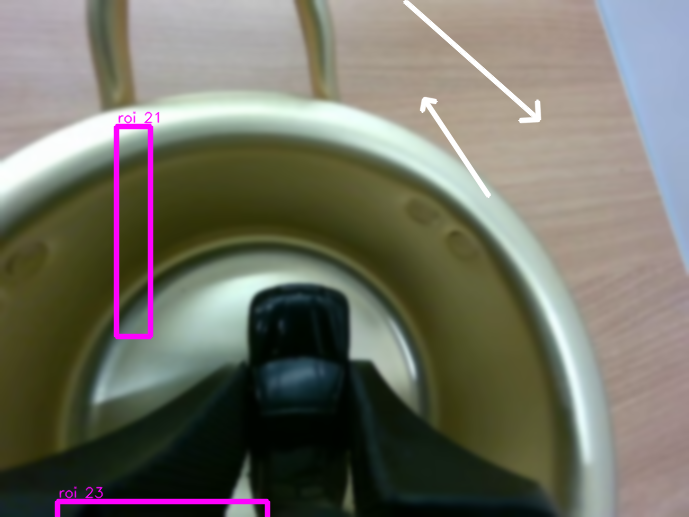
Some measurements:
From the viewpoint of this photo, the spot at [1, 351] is 4 in away.
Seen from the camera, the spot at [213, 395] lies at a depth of 4 in.
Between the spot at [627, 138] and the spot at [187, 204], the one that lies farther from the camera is the spot at [627, 138].
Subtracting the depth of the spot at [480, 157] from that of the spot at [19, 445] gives -3 in.
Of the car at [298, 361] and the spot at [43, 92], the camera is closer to the car at [298, 361].
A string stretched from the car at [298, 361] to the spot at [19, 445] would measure 3 in.
